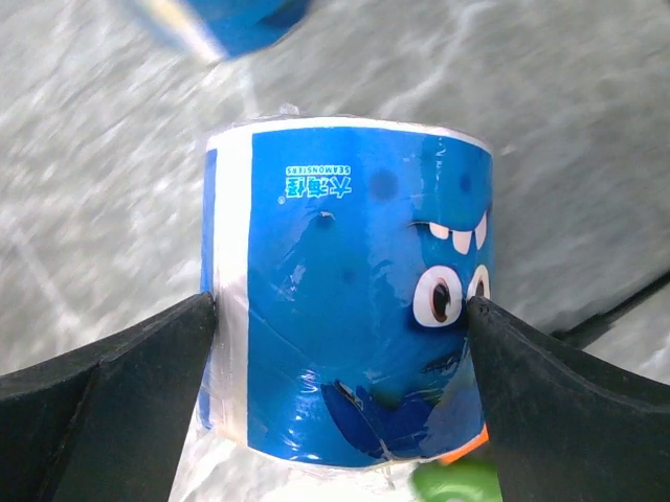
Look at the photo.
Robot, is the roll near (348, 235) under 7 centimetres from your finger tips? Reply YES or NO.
YES
